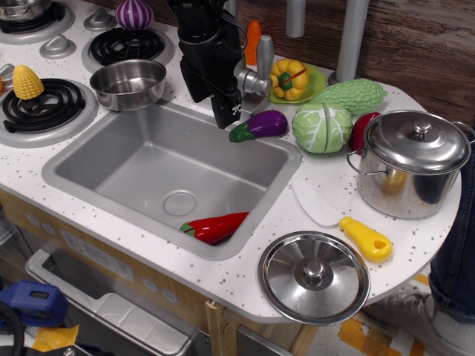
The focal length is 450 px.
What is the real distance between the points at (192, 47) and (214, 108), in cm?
6.6
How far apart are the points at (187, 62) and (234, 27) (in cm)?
7.9
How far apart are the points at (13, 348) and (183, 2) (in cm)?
29.8
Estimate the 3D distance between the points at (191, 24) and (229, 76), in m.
0.066
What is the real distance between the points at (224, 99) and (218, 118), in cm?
3.0
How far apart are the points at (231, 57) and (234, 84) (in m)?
0.031
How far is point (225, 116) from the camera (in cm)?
48.2
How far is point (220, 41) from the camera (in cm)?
42.6
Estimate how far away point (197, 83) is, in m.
0.505
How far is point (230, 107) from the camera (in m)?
0.449
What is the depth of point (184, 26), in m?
0.405
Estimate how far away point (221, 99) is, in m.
0.449
